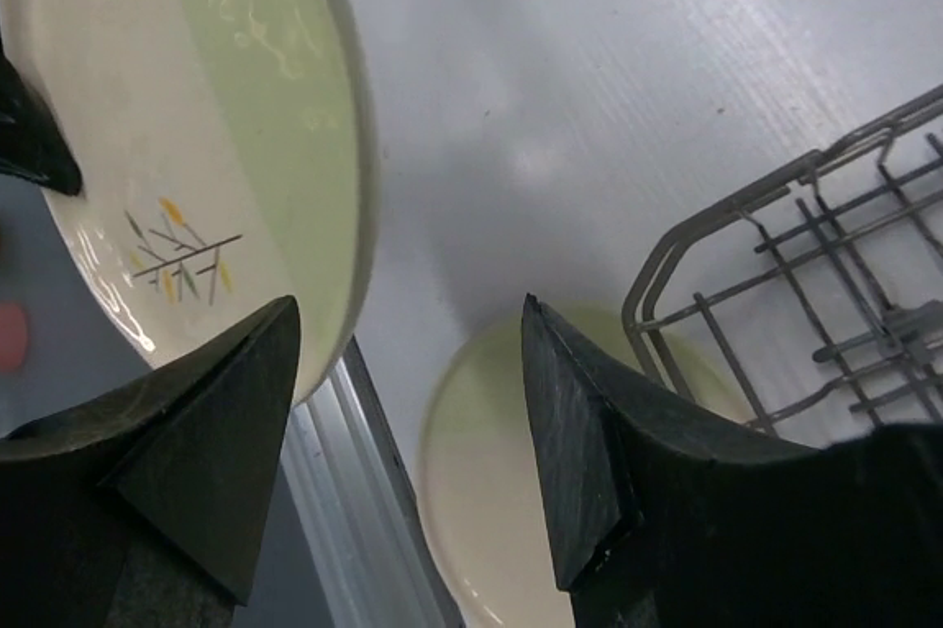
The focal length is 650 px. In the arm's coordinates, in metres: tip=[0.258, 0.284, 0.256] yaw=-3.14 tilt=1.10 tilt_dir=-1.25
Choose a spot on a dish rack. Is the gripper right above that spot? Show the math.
Dish rack: at (879, 361)
Going straight down, the gripper lands at: (664, 314)
Offset right in the image ≈ 0.098 m
Offset up in the image ≈ -0.022 m
Image right, in the arm's axes = (cos(yaw), sin(yaw)) = (cos(-3.14), sin(-3.14)) = (-1.000, -0.002)
Image up, in the arm's axes = (-sin(yaw), cos(yaw)) = (0.002, -1.000)
Move = offset right × image right + offset up × image up = 0.098 × (-1.000, -0.002) + (-0.022) × (0.002, -1.000) = (-0.098, 0.022) m
Target = tip + move = (0.258, 0.284) + (-0.098, 0.022) = (0.160, 0.306) m
Length of the move = √((-0.098)² + 0.022²) = 0.100 m
Lined up (within 0.02 m)? 0.100 ≥ 0.02, so no
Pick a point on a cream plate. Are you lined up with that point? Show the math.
Cream plate: at (176, 17)
Going straight down, the gripper lands at: (664, 314)
Offset right in the image ≈ -0.078 m
Offset up in the image ≈ 0.088 m
Image right, in the arm's axes = (cos(yaw), sin(yaw)) = (cos(-3.14), sin(-3.14)) = (-1.000, -0.002)
Image up, in the arm's axes = (-sin(yaw), cos(yaw)) = (0.002, -1.000)
Move = offset right × image right + offset up × image up = -0.078 × (-1.000, -0.002) + 0.088 × (0.002, -1.000) = (0.078, -0.088) m
Target = tip + move = (0.258, 0.284) + (0.078, -0.088) = (0.336, 0.196) m
Length of the move = √(0.078² + (-0.088)²) = 0.118 m
Lined up (within 0.02 m)? 0.118 ≥ 0.02, so no
